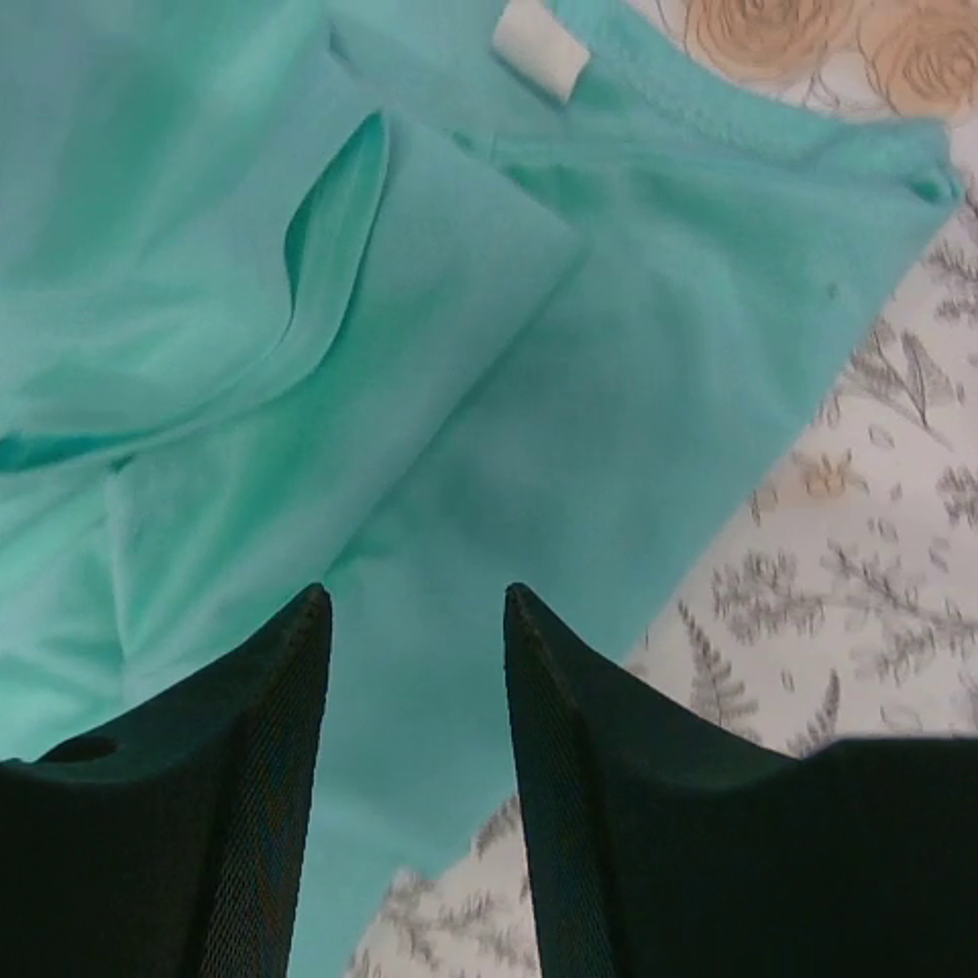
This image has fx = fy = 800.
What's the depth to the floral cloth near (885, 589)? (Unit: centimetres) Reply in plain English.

The floral cloth near (885, 589) appears at a camera distance of 20.3 centimetres.

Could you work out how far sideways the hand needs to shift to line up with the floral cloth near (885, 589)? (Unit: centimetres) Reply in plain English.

For the fingers to line up with the floral cloth near (885, 589), the hand should shift 11.9 centimetres right.

